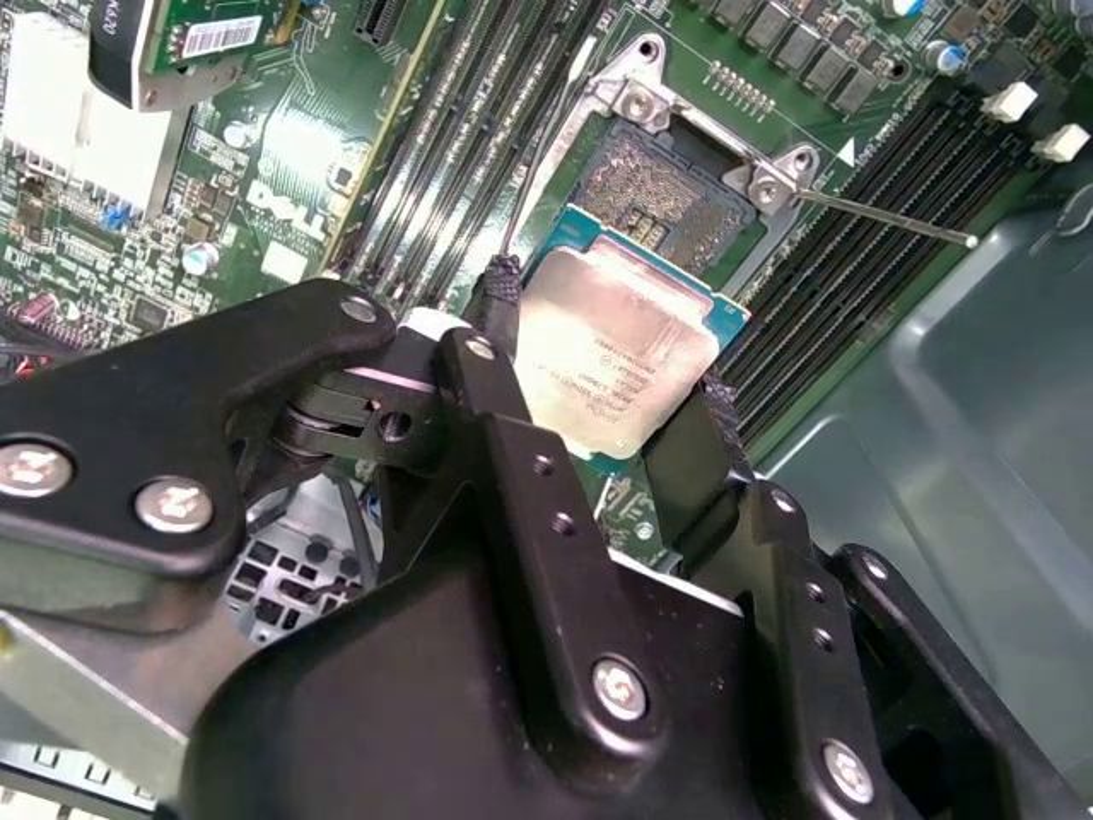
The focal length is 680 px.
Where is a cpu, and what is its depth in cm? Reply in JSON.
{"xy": [624, 366], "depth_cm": 14.4}
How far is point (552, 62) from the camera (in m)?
0.187
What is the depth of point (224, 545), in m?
0.061
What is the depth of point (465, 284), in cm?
22.5
